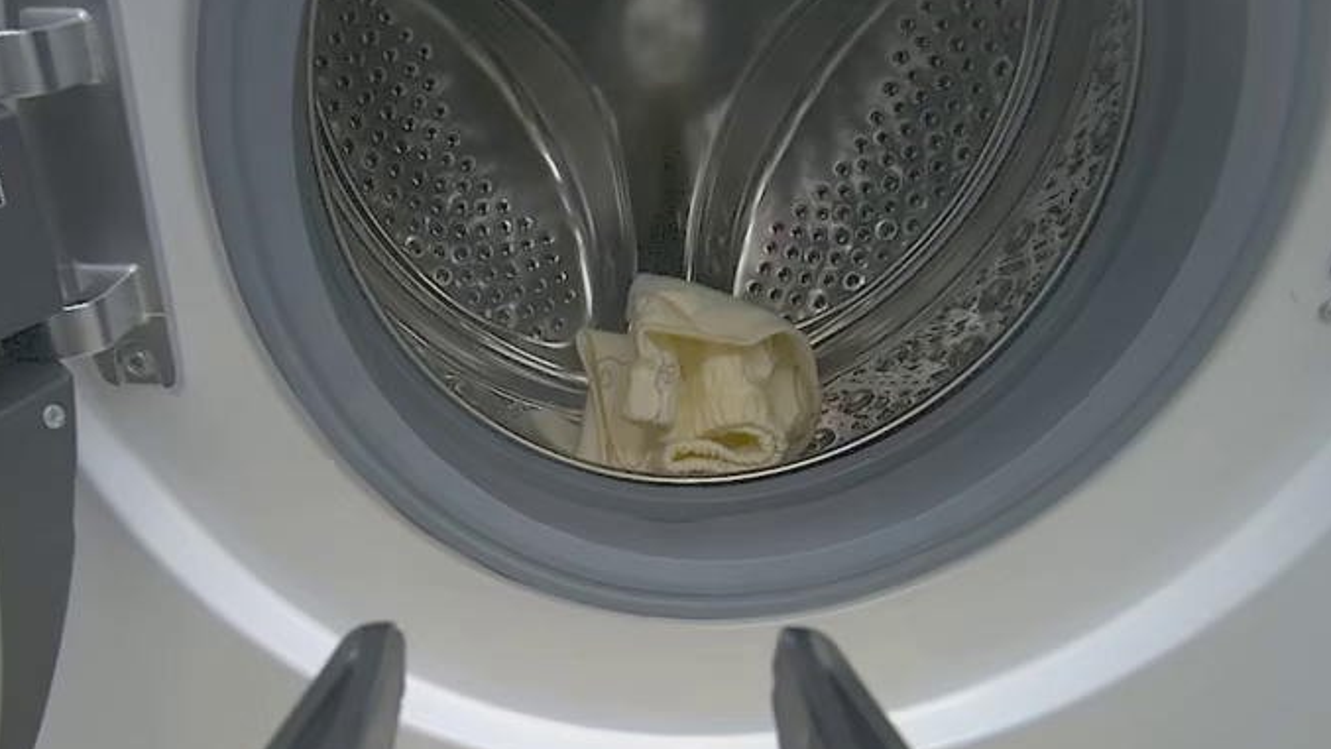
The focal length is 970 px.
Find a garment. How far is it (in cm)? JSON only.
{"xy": [704, 388], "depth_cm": 45.5}
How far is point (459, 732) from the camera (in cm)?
40.5
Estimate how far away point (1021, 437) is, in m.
0.355
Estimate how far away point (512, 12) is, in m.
0.546
